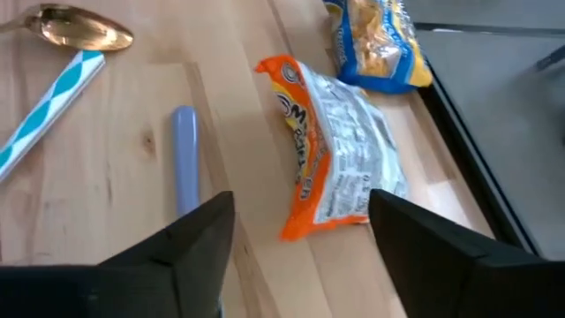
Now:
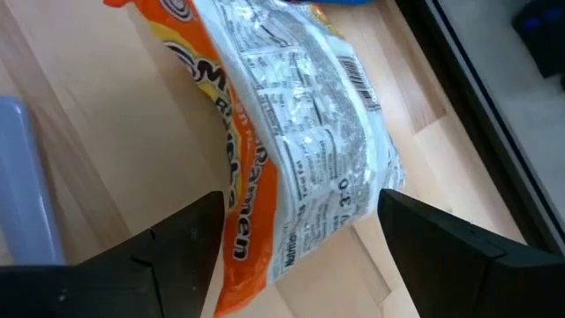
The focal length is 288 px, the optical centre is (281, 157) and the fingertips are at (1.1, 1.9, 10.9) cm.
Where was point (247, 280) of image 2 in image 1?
[305, 213]
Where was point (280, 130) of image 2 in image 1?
[335, 135]
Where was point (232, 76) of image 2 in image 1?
[315, 106]
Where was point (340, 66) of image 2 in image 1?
[373, 120]
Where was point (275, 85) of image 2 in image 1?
[335, 116]
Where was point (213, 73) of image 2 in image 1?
[298, 113]
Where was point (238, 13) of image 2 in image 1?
[320, 83]
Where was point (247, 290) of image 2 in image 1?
[304, 220]
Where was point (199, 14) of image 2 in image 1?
[303, 78]
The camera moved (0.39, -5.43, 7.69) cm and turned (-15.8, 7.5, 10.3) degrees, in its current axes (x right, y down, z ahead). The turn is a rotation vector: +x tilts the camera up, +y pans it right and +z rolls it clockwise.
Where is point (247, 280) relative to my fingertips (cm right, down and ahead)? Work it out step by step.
Same point in image 1: (305, 213)
Lens distortion: small
With the camera's turn undone = (305, 213) rotated by (15.8, -7.5, -10.3) degrees = (269, 131)
Parallax in y = 131 − 280 = -149 px
Pixels from centre = 131 − 157 = -26 px
Depth = (focal length × move down − pixels from centre × move ahead) ÷ parallax = (288 × (-5.43) − (-26) × 7.69) ÷ (-149) = (-1563.84 − (-199.94)) ÷ (-149) = -1363.9 ÷ (-149) = 9.2 cm
Right of the camera = (x − centre x) × depth ÷ focal length = (247 − 281) × 9.2 ÷ 288 = -1.1 cm
Down from the camera = (y − centre y) × depth ÷ focal length = (280 − 157) × 9.2 ÷ 288 = 3.9 cm
Offset = (right, down, depth) − fingertips = (-1.1, 3.9, 9.2) − (1.1, 1.9, 10.9) = (-2.2, 2.0, -1.7) cm
If I closed now, would that point be between the fingertips? maybe
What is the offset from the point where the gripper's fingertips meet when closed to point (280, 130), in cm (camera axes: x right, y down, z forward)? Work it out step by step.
Same point in image 1: (335, 135)
Lens distortion: small
With the camera's turn undone = (335, 135) rotated by (15.8, -7.5, -10.3) degrees = (286, 46)
Parallax in y = 46 − 130 = -84 px
Pixels from centre = 46 − 157 = -111 px
Depth = (focal length × move down − pixels from centre × move ahead) ÷ parallax = (288 × (-5.43) − (-111) × 7.69) ÷ (-84) = (-1563.84 − (-853.59)) ÷ (-84) = -710.25 ÷ (-84) = 8.5 cm
Right of the camera = (x − centre x) × depth ÷ focal length = (280 − 281) × 8.5 ÷ 288 = 0.0 cm
Down from the camera = (y − centre y) × depth ÷ focal length = (130 − 157) × 8.5 ÷ 288 = -0.8 cm
Offset = (right, down, depth) − fingertips = (0.0, -0.8, 8.5) − (1.1, 1.9, 10.9) = (-1.1, -2.7, -2.4) cm
If I closed now, would that point be between the fingertips? no
